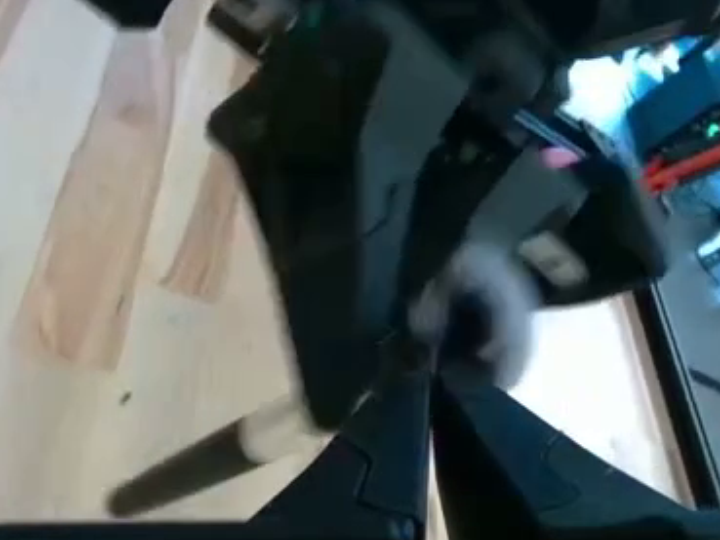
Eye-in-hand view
Camera-wise, pixel column 627, row 349 or pixel column 287, row 131, which is closer? Tell me briefly.
Closer: pixel column 287, row 131
What depth does the camera see pixel column 49, row 63 at? Tell me briefly.
33.0 centimeters from the camera.
Between pixel column 664, row 270 and pixel column 527, row 16, which is further from where the shot was taken? Answer in a sentence.
That's pixel column 664, row 270.
Tell me the distance between the camera and pixel column 691, row 18. Tell me briefly.
About 13.7 centimeters from the camera.
How far off is pixel column 709, row 24 from whoever took this picture? Tell me briefly.
Close to 13.7 centimeters.
